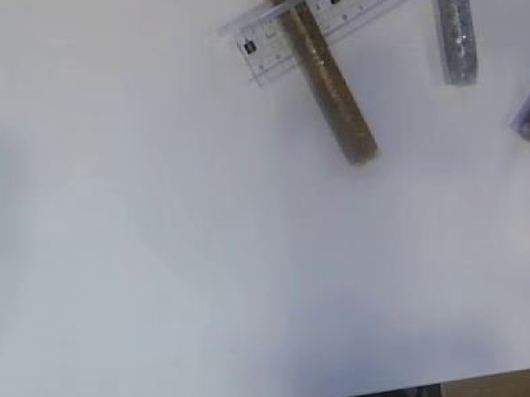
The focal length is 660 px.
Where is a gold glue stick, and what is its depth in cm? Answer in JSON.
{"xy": [324, 82], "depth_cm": 33.3}
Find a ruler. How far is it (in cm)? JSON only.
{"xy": [311, 16], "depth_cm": 32.9}
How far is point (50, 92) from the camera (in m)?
0.316
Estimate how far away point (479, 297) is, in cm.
37.0
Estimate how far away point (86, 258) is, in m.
0.326
